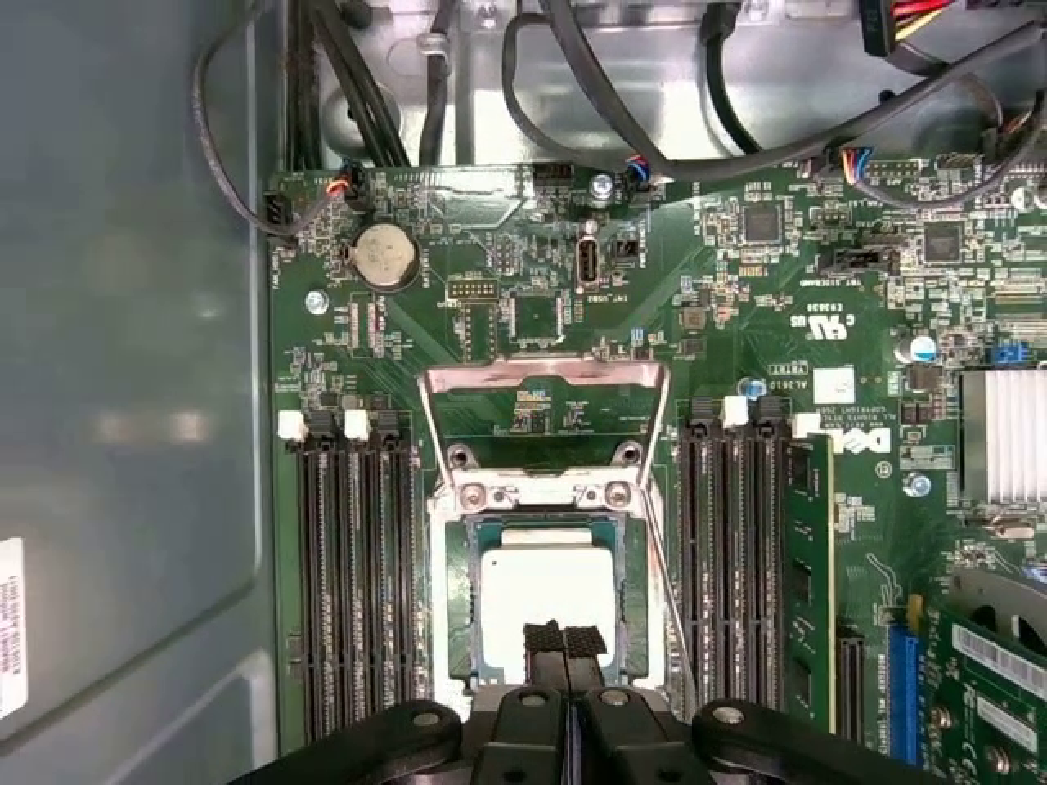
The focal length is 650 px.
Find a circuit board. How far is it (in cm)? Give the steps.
Location: (787, 298)
Edge pixels: (273, 463), (960, 458)
Size in the image = sqrt((960 - 273)^2 + (463 - 458)^2) = 687 px
Physical size: about 22.4 cm
Depth = focal length * physical size / size in the image = 650 * 22.4 / 687 = 21.2 cm
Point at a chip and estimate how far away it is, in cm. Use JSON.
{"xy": [761, 219], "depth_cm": 20.9}
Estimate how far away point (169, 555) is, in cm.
16.0
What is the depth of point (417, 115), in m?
0.230
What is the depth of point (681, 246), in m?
0.210
